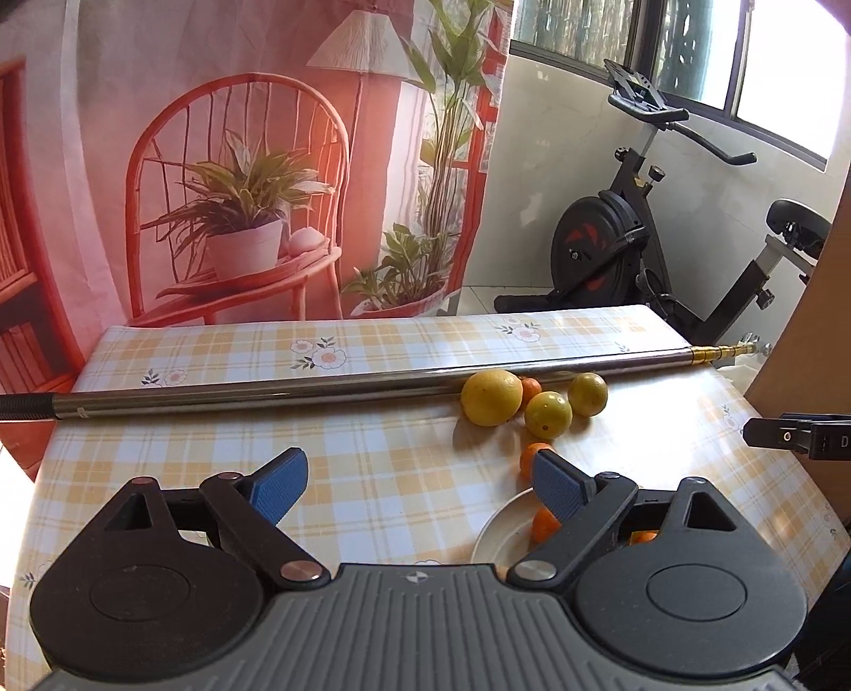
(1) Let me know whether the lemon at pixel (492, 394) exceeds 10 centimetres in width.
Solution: No.
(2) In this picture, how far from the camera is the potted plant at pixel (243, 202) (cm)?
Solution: 53.8 centimetres.
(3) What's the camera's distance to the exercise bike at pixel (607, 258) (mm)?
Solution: 1168 millimetres.
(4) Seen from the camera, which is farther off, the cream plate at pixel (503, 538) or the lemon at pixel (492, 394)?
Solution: The lemon.
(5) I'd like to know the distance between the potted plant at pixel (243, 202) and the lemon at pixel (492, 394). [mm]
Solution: 470 millimetres.
